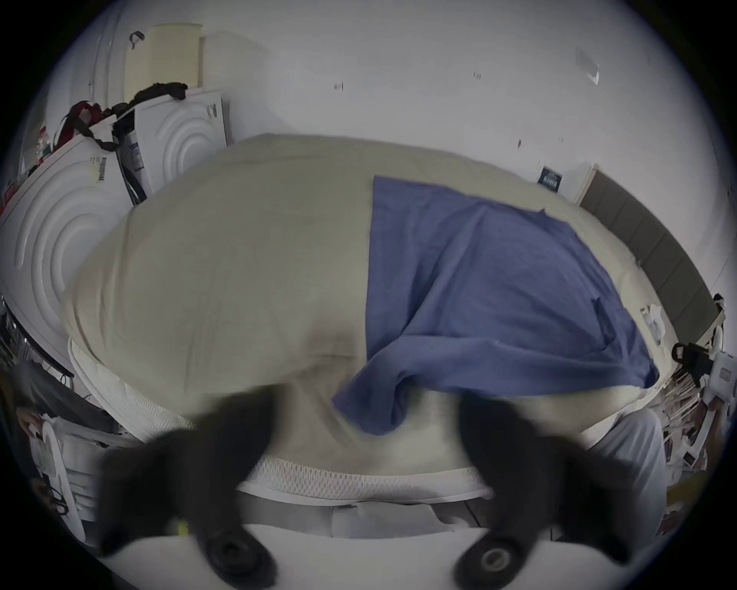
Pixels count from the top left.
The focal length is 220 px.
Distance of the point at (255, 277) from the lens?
0.236 m
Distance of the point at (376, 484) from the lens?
0.130 m
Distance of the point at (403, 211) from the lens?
0.358 m
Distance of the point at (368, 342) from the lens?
0.202 m
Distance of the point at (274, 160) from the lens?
0.507 m
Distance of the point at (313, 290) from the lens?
0.232 m
